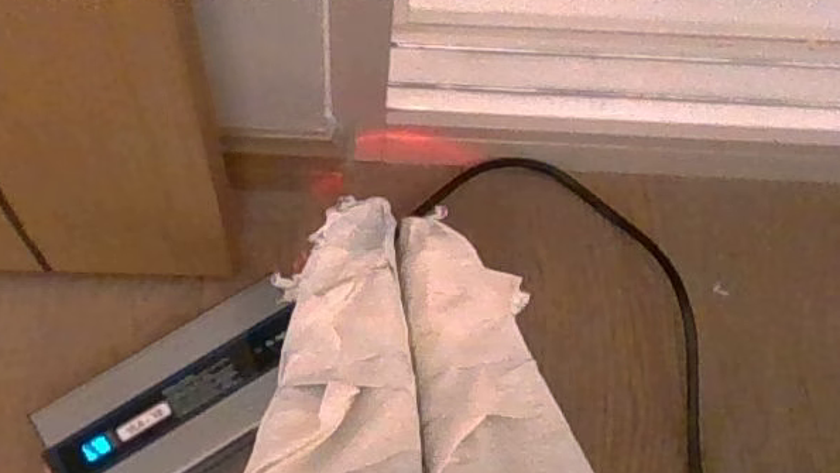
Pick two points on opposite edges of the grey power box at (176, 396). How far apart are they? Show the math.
True size ≈ 10.4 cm
Opposite edges: (147, 348), (215, 462)
Size in pixels = √((215 - 147)² + (462 - 348)²) = 133 px
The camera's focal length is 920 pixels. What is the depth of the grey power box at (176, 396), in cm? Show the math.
Depth = focal length · true size / size in pixels = 920 · 10.4 / 133 = 71.9 cm
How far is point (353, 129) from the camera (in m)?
0.803
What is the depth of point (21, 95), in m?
0.558
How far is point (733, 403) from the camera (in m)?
0.741
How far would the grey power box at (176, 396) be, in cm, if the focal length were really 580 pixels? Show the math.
Depth = focal length · true size / size in pixels = 580 · 10.4 / 133 = 45.4 cm
